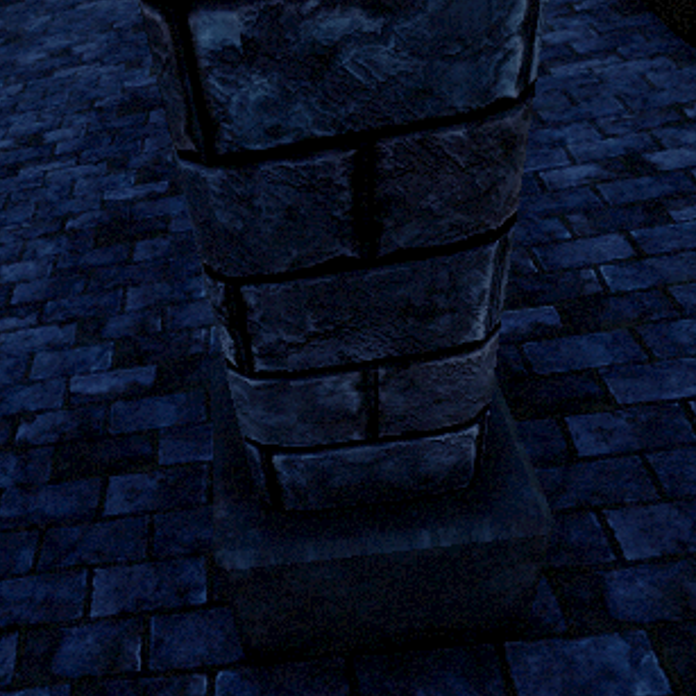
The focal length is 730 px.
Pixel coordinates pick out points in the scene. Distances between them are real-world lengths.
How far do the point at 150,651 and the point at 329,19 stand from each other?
1601 millimetres

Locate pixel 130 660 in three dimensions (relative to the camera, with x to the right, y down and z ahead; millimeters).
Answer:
(-595, 864, 1831)

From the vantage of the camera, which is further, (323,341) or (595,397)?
(595,397)

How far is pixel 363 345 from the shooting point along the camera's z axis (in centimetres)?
130

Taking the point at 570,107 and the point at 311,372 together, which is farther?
the point at 570,107

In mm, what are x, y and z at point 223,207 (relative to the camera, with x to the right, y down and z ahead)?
(-191, -203, 1106)

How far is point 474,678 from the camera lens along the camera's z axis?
1.80 m

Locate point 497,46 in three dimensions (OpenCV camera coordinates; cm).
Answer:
(17, -37, 104)

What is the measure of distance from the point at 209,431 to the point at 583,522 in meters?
1.21

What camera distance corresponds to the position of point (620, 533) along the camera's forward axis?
2.12 meters

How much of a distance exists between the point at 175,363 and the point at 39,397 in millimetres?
553

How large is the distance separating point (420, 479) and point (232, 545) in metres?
0.42

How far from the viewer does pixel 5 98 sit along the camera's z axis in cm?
510

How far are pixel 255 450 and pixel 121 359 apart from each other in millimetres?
1540

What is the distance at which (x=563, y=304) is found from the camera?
2910 mm

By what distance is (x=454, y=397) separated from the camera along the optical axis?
4.67 ft

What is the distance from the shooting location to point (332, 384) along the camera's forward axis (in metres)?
1.35

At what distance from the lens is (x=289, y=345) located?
4.19ft

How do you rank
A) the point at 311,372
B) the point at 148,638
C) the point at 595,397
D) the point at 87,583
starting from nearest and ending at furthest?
the point at 311,372, the point at 148,638, the point at 87,583, the point at 595,397

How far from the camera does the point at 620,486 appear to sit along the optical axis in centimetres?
225

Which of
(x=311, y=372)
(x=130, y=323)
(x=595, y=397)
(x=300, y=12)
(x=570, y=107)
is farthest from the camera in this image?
(x=570, y=107)

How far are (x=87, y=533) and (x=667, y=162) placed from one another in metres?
2.93

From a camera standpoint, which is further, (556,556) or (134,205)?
(134,205)
